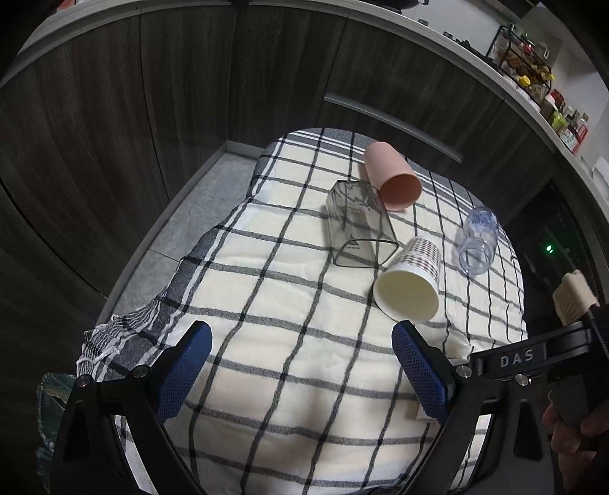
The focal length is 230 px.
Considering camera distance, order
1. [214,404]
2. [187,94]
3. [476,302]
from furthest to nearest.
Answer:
[187,94] > [476,302] > [214,404]

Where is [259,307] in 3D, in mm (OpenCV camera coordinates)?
(-42, 48, 225)

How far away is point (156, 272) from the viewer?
695mm

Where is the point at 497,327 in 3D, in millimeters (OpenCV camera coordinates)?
(323, 114, 273)

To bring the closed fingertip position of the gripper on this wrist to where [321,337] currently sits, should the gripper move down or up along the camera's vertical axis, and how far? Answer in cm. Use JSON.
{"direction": "down", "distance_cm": 4.4}

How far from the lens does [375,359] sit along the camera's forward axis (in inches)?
8.64

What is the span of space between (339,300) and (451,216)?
12.13 inches

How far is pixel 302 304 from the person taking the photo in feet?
0.775

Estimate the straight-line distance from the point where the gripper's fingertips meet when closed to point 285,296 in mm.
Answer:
108

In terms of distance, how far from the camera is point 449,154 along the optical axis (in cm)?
72.4

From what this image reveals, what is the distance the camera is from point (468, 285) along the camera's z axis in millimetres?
304

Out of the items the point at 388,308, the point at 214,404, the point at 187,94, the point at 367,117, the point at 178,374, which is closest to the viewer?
the point at 178,374

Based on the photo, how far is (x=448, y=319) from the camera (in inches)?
10.32

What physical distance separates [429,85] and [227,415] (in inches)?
37.53

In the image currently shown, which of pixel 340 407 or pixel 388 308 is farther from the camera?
pixel 388 308

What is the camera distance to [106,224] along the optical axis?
1.454 ft

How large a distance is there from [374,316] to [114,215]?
646 mm

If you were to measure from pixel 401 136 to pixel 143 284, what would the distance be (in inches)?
42.45

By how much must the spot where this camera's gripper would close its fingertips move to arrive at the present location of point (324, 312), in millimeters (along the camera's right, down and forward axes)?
(23, 21, 106)

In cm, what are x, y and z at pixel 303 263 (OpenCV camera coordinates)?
(0.2, 0.5, 26.1)

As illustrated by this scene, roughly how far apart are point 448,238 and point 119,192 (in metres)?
0.749

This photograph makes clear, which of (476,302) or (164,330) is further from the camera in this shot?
(476,302)

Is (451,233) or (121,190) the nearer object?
(451,233)

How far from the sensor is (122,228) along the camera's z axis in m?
0.521

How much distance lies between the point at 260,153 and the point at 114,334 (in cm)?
101.7

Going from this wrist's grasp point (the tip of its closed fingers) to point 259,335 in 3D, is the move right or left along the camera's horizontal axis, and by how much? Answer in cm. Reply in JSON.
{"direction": "left", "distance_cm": 4.0}

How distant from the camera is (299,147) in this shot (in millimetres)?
376
